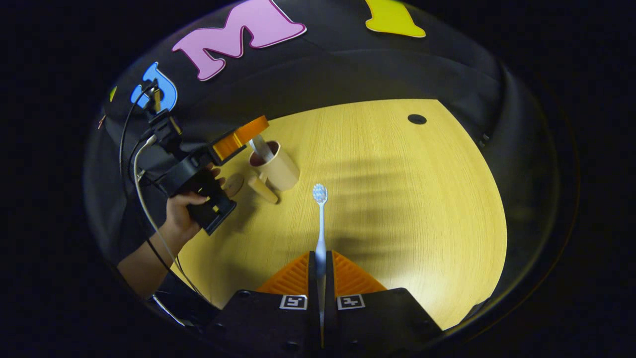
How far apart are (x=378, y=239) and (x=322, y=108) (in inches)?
19.83

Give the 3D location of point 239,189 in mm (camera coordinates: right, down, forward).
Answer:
(-228, 20, 422)

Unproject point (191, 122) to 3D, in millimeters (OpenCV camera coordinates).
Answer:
(-576, -311, 500)

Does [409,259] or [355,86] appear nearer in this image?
[409,259]

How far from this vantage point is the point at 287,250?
0.915ft

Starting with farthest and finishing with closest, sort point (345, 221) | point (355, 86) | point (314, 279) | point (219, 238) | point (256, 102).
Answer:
point (256, 102)
point (355, 86)
point (219, 238)
point (345, 221)
point (314, 279)

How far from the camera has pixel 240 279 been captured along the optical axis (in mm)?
266

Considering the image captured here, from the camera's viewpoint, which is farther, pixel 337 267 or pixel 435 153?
pixel 435 153

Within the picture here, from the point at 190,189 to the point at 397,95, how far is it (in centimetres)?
59.1

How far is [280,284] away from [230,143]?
0.18 meters

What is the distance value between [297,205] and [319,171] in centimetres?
10.0

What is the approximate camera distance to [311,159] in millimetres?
393

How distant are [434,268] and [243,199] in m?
0.46

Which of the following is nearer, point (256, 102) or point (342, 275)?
point (342, 275)

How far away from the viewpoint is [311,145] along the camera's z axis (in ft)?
1.39

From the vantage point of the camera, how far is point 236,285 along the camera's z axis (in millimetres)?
258

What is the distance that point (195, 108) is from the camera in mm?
412

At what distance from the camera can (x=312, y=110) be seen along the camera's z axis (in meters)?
0.53

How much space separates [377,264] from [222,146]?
29.7 centimetres

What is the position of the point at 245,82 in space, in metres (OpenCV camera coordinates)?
(-0.225, -0.350, 0.358)

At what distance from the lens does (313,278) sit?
0.09 m

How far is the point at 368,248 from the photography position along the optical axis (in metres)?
0.24

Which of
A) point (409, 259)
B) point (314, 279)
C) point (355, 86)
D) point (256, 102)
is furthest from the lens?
point (256, 102)
